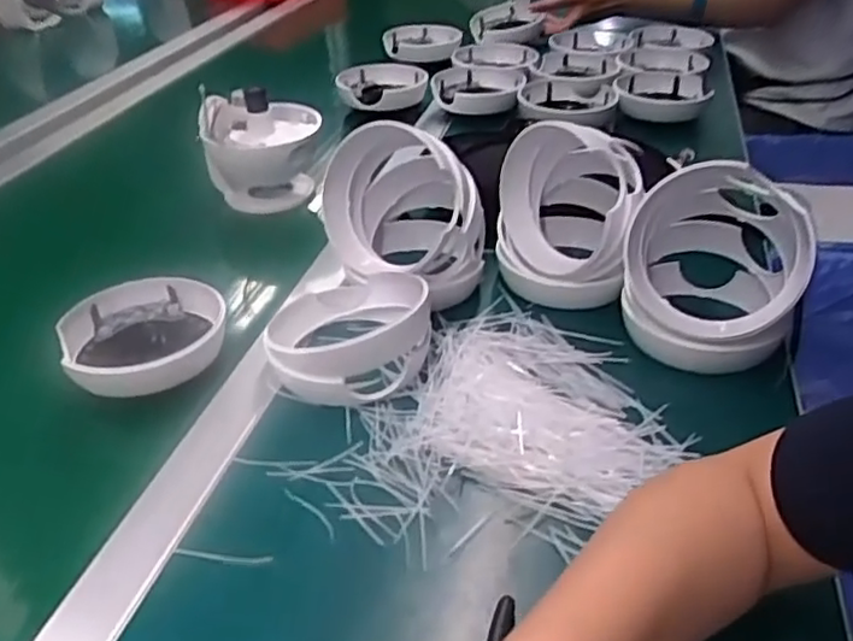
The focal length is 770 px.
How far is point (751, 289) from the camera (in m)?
0.491
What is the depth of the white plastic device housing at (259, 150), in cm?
79.0
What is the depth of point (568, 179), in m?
0.570
